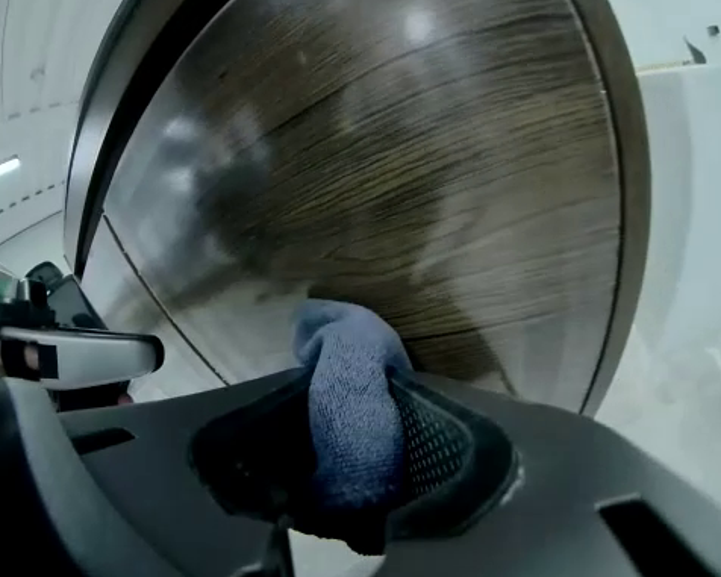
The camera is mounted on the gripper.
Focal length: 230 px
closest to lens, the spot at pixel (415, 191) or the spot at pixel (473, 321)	The spot at pixel (415, 191).
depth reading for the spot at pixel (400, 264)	0.11 meters.
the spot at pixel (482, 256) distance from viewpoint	0.09 meters.
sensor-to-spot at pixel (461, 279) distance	0.10 meters.
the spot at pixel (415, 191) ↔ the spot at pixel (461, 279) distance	0.05 meters.
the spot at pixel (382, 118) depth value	0.07 meters.
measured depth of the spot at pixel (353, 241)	0.11 meters.
